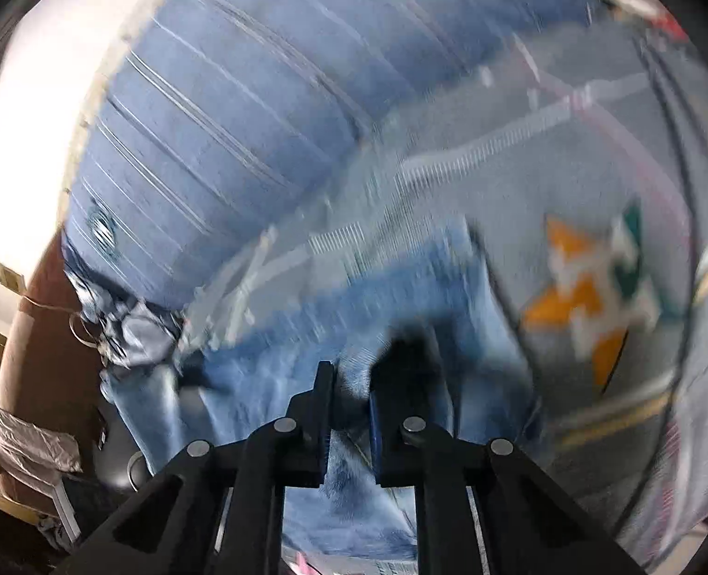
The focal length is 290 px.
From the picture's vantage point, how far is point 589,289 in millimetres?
120

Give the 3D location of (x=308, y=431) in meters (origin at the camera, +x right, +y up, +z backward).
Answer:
(-0.014, -0.044, -0.079)

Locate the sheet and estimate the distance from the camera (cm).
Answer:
(587, 290), 12.1 cm

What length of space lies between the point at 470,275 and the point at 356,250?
0.104 metres

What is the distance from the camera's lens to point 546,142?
16.5 centimetres

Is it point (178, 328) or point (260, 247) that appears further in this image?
point (178, 328)

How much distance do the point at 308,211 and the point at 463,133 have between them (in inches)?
8.59

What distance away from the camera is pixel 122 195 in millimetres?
404

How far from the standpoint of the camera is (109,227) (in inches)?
17.75

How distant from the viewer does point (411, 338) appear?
0.165 metres

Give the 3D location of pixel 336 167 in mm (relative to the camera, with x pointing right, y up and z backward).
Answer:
(-24, 170, -382)

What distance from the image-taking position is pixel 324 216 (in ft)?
1.051

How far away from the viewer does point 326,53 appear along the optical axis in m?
0.268

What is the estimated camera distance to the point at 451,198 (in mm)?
203

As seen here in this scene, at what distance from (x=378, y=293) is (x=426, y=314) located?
40 millimetres

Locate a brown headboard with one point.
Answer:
(29, 355)

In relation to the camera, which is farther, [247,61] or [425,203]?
[247,61]

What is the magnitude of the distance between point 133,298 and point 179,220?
312 millimetres

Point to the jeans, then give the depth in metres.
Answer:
(354, 318), 0.206 metres
